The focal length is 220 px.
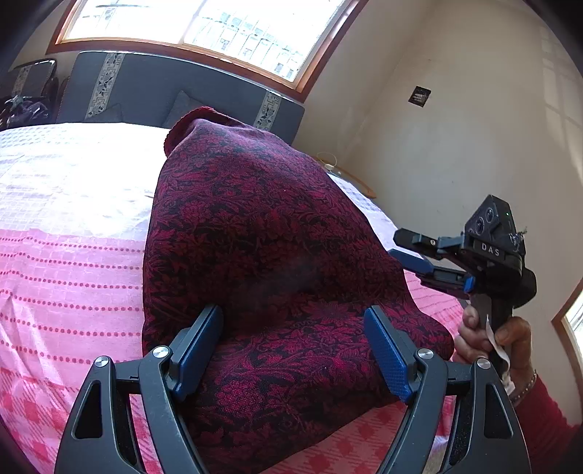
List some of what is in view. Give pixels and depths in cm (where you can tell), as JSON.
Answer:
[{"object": "dark red patterned garment", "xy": [262, 263], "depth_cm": 12.6}, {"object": "grey headboard", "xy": [153, 87], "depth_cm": 72.6}, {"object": "red sleeve", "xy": [547, 412]}]

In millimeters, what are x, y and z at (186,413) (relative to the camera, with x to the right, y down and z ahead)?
(-43, 67, 65)

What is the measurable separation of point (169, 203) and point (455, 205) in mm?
1524

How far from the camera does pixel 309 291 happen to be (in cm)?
13.7

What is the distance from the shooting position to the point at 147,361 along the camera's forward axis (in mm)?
63

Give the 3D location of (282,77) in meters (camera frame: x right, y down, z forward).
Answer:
(-0.066, -1.170, 1.252)

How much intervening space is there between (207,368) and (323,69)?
171.3 centimetres

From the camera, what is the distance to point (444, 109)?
111.9 centimetres

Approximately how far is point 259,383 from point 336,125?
1.795 m

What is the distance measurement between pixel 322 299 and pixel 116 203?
0.765 ft

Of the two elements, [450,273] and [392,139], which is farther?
[392,139]

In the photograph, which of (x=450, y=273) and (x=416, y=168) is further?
(x=416, y=168)

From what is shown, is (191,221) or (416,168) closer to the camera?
(191,221)

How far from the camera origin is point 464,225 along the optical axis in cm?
110.2

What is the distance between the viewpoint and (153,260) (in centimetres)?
9.9

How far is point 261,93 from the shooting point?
1038 mm

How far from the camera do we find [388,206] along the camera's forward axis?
151.6cm

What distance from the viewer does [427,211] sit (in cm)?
129.7
